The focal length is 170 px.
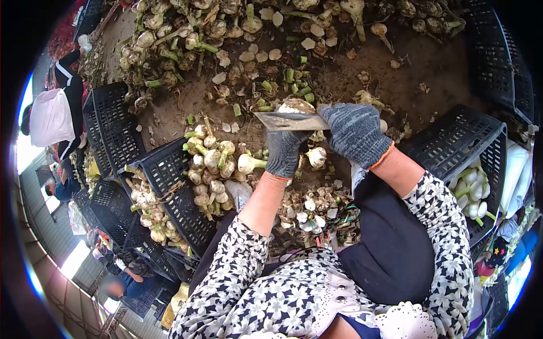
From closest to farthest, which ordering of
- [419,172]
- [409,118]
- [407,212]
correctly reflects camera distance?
[419,172]
[407,212]
[409,118]

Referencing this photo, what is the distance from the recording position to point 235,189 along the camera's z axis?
583mm

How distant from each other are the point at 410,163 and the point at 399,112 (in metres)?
0.298

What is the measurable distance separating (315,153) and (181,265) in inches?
43.60

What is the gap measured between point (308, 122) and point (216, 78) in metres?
0.394

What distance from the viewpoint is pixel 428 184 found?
0.187 metres

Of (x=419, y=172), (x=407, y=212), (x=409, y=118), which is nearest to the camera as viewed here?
(x=419, y=172)

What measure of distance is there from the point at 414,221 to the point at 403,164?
9.1 cm

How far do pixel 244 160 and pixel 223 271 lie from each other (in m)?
0.347

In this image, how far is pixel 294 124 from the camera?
8.28 inches

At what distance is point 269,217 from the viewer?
0.297 metres

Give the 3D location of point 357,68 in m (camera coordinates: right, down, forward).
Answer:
(0.197, -0.274, 0.374)

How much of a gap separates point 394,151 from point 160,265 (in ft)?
5.900

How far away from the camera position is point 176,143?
0.527m

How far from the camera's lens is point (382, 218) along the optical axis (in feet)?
0.786

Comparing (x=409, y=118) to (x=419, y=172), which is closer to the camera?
(x=419, y=172)

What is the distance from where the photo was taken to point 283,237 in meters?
0.714

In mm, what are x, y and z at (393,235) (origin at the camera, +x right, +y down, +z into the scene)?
(157, 92, 198)

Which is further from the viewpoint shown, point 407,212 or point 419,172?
point 407,212

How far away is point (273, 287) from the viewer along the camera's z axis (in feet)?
0.660

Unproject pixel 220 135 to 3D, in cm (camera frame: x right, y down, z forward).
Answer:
(-21.0, -12.0, 55.0)

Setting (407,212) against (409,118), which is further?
(409,118)

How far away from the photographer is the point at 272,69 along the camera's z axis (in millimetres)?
403
